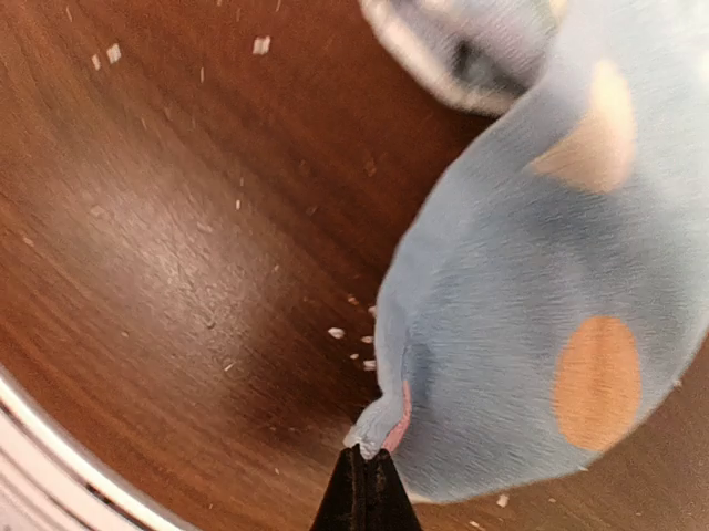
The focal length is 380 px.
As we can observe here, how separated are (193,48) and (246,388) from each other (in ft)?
0.343

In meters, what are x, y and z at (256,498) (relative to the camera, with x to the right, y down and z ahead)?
(-0.037, 0.085, 0.114)

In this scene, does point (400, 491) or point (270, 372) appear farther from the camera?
point (270, 372)

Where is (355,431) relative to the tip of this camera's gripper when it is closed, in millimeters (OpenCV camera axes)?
(-3, -1, 19)

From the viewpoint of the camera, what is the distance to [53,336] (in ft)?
0.323

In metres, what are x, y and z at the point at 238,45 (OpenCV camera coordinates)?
(-0.035, -0.063, 0.093)

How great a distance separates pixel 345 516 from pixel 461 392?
0.061 meters

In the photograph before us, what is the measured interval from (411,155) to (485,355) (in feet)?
0.211

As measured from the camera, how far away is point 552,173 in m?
0.096

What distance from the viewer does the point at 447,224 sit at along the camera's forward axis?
10.3 cm

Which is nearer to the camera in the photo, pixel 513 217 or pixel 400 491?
pixel 400 491

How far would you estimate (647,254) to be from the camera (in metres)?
0.103

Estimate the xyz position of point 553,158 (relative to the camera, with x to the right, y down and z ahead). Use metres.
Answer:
(0.055, -0.030, 0.094)

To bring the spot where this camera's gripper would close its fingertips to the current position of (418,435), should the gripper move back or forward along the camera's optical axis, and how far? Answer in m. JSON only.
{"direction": "forward", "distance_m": 0.021}

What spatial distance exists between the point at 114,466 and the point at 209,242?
9.7 centimetres

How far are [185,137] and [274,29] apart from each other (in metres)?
0.041

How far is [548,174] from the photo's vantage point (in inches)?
3.78

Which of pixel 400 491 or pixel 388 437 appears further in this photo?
pixel 388 437

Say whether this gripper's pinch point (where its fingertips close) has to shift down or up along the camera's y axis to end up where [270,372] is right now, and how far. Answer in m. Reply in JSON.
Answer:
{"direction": "up", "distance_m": 0.022}

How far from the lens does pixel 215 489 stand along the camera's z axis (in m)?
0.112

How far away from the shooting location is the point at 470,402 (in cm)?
11.2

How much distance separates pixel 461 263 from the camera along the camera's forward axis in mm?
106

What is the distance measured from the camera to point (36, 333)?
0.097 metres

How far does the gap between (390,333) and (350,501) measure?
4.9 centimetres

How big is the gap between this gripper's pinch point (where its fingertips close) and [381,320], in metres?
0.041
